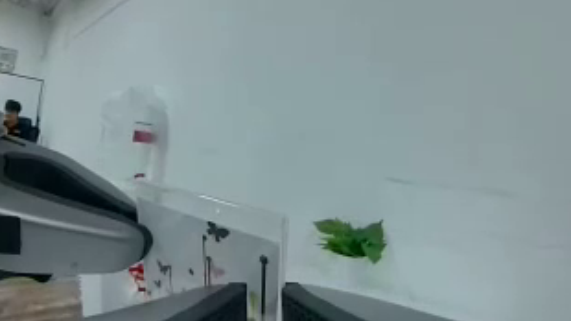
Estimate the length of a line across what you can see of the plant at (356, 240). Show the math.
True size ~ 17.0 cm
Opposite edges: (321, 237), (386, 243)
Size in the image = sqrt((386 - 321)**2 + (243 - 237)**2) = 65 px
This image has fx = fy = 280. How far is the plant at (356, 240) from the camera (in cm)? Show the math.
Distance = focal length * true size / size in the image = 280 * 17.0 / 65 = 73.2 cm
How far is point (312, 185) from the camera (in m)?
0.843
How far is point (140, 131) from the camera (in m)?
1.255
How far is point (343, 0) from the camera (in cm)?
84.2
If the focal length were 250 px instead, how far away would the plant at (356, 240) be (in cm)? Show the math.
Distance = focal length * true size / size in the image = 250 * 17.0 / 65 = 65.4 cm
